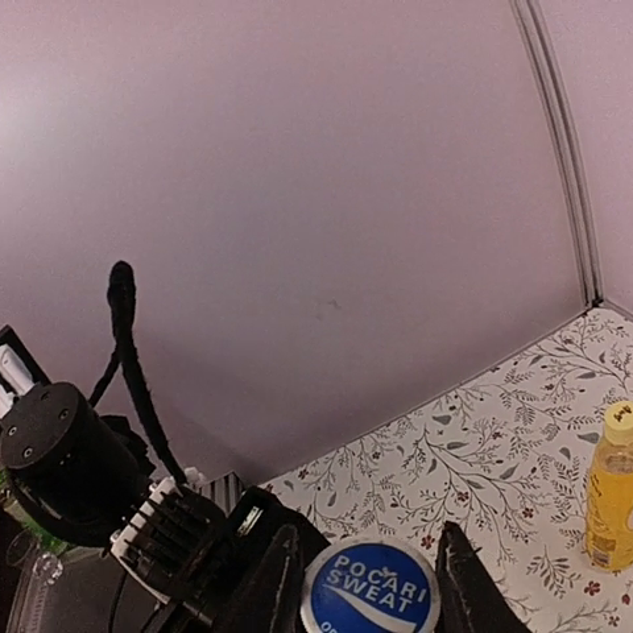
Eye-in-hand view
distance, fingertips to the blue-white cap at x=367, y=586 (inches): 0.9
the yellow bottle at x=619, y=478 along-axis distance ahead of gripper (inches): 6.0
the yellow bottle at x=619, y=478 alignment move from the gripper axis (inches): right 7.8 and down 6.1
